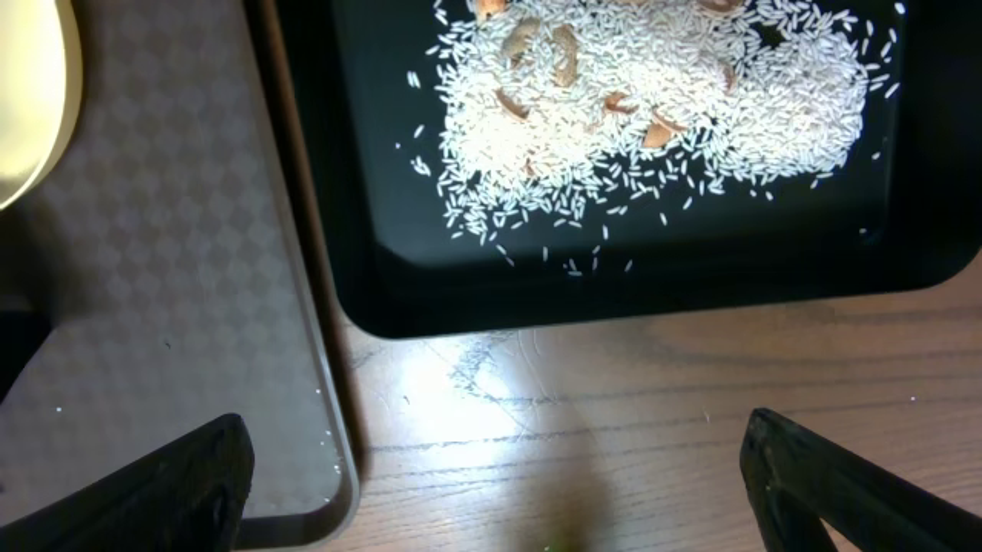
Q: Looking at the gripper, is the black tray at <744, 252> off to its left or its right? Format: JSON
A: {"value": "right"}
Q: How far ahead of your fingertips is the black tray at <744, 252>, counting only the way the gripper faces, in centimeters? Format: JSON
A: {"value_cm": 15.7}
